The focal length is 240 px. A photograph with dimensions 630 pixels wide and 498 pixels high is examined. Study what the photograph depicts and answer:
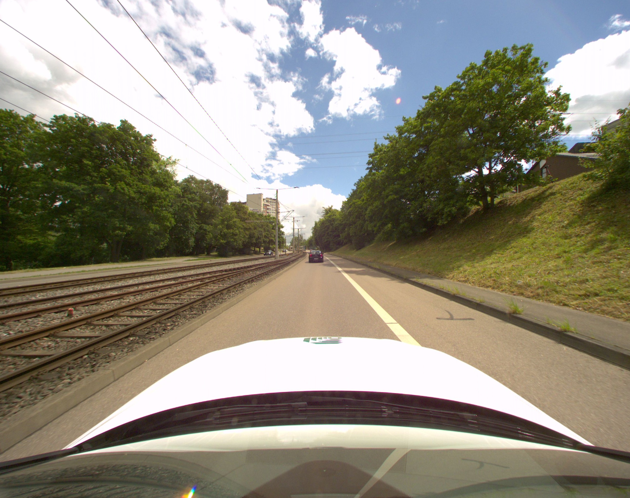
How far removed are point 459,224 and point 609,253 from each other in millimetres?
14084

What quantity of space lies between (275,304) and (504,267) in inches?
315

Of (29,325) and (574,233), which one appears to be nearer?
(29,325)

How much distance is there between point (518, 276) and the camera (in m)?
7.08

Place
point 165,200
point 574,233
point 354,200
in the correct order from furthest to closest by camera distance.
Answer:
point 354,200, point 165,200, point 574,233

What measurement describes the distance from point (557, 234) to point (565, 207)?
10.8 ft

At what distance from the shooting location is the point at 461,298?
647cm

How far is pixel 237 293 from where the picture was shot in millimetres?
7660

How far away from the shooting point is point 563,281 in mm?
5900

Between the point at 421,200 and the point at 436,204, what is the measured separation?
369 cm

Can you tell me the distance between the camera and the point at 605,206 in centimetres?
896

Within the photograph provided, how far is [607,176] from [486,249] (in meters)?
5.08

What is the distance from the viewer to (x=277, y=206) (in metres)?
36.3

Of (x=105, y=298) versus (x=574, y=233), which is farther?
(x=574, y=233)

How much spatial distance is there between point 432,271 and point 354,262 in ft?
45.8

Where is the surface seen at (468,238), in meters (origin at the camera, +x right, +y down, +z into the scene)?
(9.32, -0.59, 14.75)

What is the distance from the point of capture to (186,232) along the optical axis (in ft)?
138

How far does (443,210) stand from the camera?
16.9 metres

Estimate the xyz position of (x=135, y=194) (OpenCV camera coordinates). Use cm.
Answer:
(-2200, -624, 2811)

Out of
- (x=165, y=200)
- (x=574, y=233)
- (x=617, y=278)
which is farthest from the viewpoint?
(x=165, y=200)

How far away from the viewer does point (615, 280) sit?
5116 mm

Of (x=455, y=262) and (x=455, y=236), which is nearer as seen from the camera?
(x=455, y=262)

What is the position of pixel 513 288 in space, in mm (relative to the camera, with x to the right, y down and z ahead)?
(5572, 1151, 6757)
